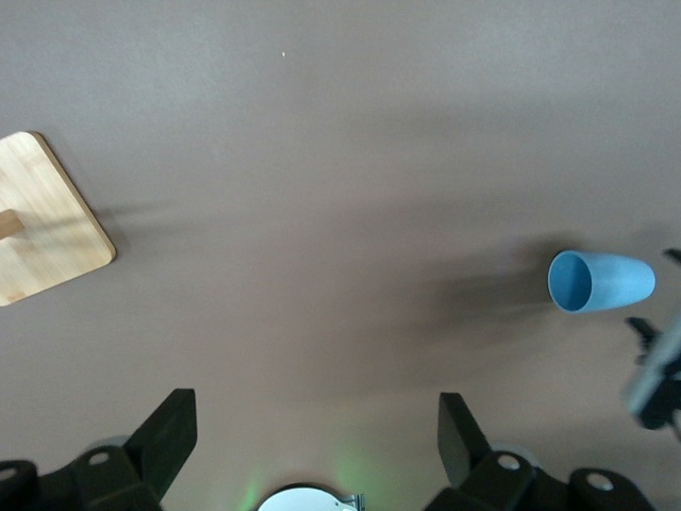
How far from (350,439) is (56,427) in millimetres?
419

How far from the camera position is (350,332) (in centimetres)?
56.1

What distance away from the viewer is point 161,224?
481 mm

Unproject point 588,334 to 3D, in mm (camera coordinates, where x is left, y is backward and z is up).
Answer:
(-360, -601, -110)

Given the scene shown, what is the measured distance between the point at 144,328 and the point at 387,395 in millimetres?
350

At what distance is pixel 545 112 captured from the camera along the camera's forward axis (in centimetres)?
47.5

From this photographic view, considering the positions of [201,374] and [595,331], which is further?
[595,331]

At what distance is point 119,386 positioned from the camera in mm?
559

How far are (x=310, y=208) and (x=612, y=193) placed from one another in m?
0.384

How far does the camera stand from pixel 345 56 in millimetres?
434

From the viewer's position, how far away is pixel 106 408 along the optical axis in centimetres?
57.0

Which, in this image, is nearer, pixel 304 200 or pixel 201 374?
pixel 304 200

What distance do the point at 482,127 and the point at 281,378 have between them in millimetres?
417

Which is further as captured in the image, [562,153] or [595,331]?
[595,331]

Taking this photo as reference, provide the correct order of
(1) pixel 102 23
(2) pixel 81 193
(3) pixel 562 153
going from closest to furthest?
1. (1) pixel 102 23
2. (2) pixel 81 193
3. (3) pixel 562 153

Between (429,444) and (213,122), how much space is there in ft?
1.840

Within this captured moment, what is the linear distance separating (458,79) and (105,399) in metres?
0.611

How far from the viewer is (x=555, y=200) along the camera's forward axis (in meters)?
0.517

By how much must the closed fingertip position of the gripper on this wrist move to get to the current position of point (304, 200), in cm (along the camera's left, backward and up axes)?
(3.6, -32.3, 13.2)

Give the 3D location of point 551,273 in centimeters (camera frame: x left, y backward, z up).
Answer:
(-26.5, -52.3, -1.7)

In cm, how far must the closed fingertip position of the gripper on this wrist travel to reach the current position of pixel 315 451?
52.8

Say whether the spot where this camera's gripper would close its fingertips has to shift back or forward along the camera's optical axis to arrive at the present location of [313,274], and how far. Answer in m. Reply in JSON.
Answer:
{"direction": "forward", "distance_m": 0.359}

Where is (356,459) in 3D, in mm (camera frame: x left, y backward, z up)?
(-21, -650, -315)

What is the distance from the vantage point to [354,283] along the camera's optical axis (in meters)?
0.534

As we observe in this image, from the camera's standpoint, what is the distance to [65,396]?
1.826 feet

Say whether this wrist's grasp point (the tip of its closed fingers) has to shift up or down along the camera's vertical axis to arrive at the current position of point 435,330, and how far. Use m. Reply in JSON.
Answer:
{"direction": "down", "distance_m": 0.035}

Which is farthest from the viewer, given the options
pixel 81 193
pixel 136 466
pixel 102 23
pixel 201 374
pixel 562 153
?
pixel 201 374
